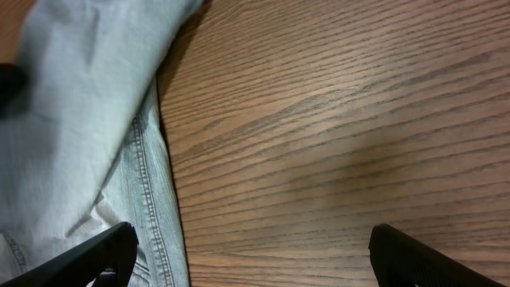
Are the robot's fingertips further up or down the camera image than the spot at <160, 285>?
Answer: Up.
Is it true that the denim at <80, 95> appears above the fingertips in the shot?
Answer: Yes.
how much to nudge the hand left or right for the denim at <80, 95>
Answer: Left 17.5 centimetres.
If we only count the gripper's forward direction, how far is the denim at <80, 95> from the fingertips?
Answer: ~18.2 centimetres.
